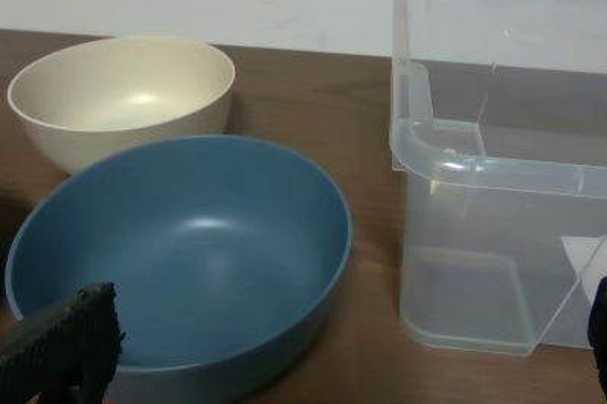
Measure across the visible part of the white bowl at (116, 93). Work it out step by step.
Real size: about 15.7 cm
Edges: (24, 123), (233, 65)
Apparent size = sqrt((233 - 24)^2 + (123 - 65)^2) = 217 px
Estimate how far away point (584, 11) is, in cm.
39.1
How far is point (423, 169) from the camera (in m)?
0.20
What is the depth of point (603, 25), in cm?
39.5
